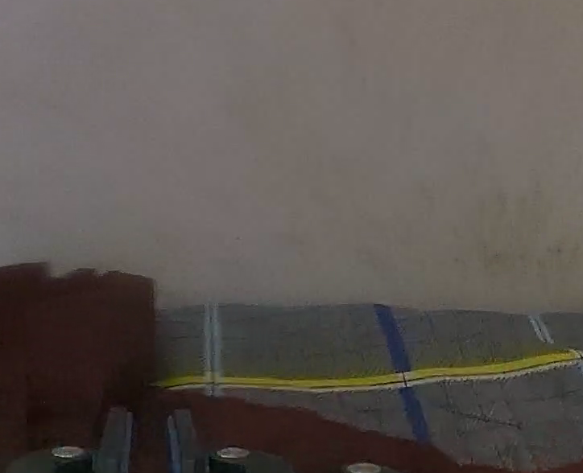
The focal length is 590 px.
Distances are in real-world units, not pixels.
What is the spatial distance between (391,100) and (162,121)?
0.127 m

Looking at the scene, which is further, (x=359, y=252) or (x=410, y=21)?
(x=359, y=252)

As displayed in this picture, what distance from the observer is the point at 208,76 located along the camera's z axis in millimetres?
313

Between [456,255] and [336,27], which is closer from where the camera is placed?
[336,27]

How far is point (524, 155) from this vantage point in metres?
0.338

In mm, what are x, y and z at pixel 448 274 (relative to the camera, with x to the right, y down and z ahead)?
(100, 22, 371)

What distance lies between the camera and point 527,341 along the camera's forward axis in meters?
0.320

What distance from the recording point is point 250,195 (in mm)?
347

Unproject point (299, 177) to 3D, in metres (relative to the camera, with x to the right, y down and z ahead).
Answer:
(0.005, -0.033, 0.342)

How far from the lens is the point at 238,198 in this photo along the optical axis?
0.347 meters

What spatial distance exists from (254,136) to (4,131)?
0.481 ft

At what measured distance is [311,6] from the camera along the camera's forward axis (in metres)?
0.298

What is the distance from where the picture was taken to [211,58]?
1.011 feet

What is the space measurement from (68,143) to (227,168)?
9.3 centimetres

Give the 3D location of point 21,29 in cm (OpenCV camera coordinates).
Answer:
(-14.2, -11.8, 29.4)

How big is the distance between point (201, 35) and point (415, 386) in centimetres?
20.8

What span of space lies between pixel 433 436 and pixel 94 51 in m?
0.259

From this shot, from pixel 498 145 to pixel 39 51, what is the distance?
0.264 m

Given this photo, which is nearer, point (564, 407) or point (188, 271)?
point (564, 407)

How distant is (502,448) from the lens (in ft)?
0.831

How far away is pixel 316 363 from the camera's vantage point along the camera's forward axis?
309mm
